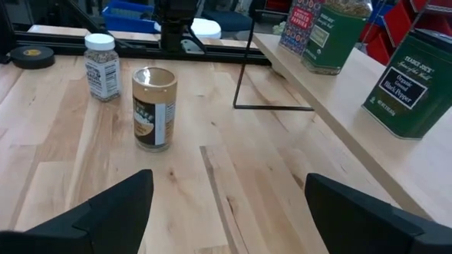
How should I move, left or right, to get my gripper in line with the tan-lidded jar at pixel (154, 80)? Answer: Left
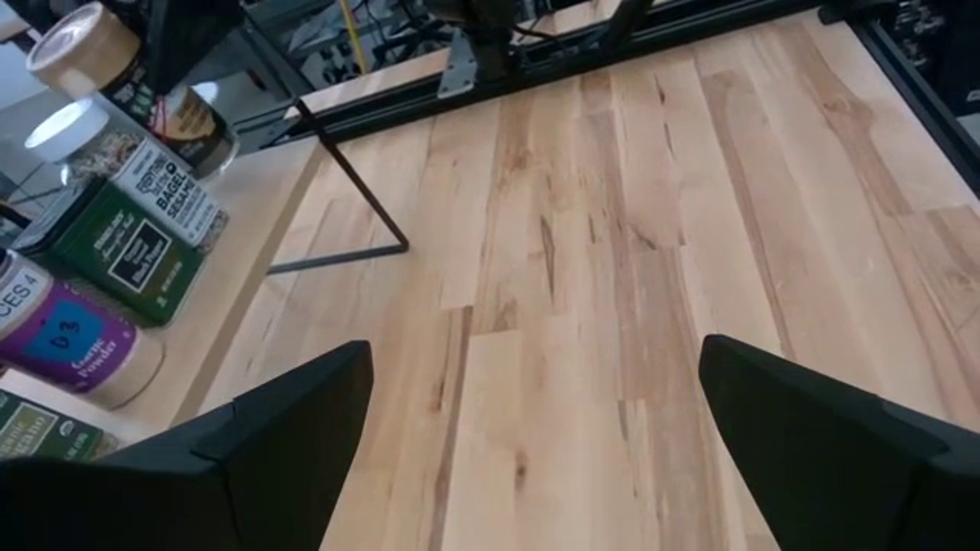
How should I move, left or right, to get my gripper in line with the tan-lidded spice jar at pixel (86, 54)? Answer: Left
